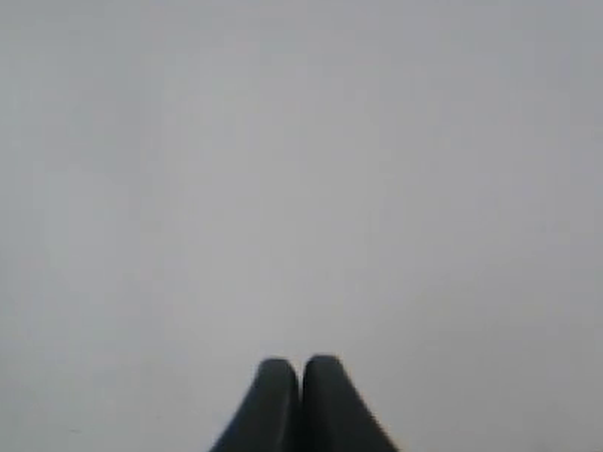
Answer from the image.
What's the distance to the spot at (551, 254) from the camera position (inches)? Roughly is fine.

It's 28 in away.

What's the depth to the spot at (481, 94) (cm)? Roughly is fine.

About 66 cm from the camera.

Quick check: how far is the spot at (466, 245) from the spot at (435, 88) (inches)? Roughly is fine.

6 in

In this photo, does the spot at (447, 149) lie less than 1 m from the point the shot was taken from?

yep

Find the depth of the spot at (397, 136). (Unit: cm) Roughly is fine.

Depth: 66 cm.

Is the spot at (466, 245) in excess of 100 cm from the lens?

nope

